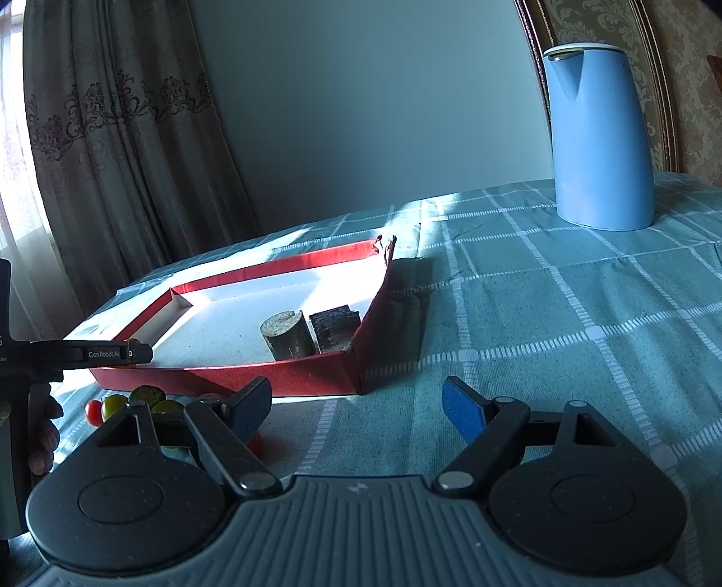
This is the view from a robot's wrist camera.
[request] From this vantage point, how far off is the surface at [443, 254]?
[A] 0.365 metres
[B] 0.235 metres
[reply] A
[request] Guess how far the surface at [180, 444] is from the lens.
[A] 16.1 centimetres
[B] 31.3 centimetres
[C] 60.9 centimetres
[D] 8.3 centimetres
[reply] D
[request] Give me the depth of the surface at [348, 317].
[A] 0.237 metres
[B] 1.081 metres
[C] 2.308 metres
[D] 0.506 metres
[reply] A
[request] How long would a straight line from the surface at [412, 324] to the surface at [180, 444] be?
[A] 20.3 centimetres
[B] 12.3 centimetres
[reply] A
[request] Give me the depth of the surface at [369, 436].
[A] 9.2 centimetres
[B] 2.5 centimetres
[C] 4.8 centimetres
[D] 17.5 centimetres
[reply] D
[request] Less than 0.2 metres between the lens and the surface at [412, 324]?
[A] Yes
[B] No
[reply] B
